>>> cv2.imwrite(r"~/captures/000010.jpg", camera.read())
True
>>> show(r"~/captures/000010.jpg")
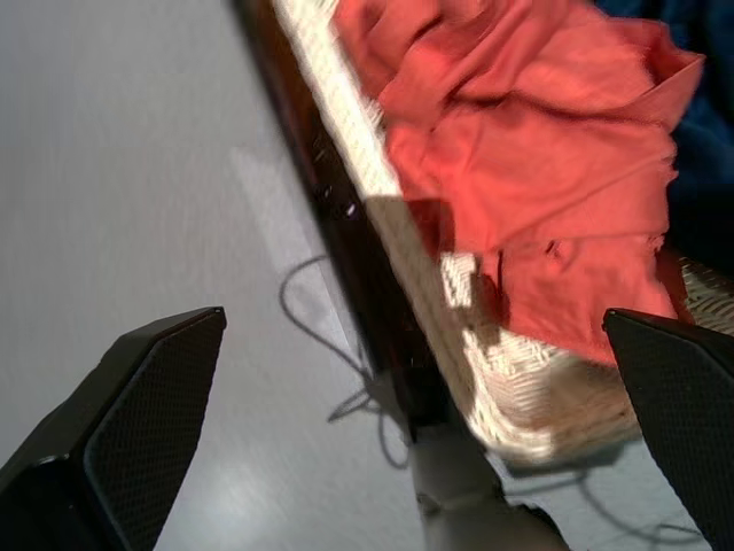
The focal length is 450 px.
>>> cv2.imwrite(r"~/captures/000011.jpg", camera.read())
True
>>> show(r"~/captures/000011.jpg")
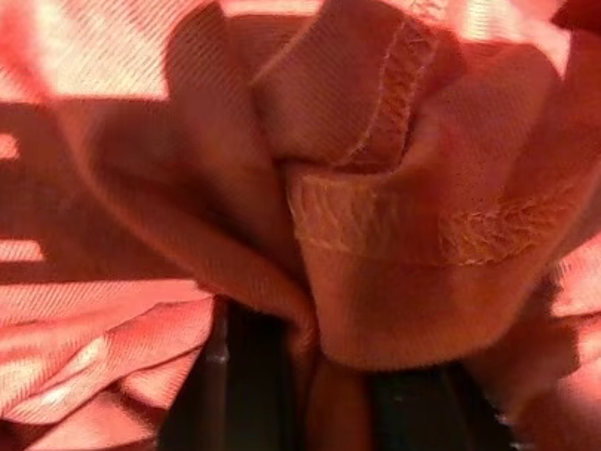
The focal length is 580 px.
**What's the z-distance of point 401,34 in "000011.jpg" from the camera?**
0.093 metres

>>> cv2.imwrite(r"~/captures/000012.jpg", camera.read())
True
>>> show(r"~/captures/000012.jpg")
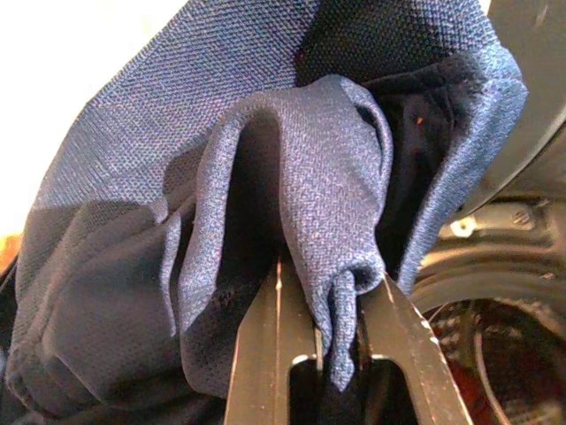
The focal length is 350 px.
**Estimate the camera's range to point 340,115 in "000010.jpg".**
0.230 metres

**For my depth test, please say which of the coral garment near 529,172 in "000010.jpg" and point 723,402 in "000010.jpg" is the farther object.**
the coral garment near 529,172 in "000010.jpg"

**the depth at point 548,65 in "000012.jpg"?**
0.201 metres

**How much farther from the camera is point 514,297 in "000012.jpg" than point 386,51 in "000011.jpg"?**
0.176 metres

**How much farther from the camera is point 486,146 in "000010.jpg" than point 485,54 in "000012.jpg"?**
0.138 metres

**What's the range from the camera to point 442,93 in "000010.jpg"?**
0.223 metres

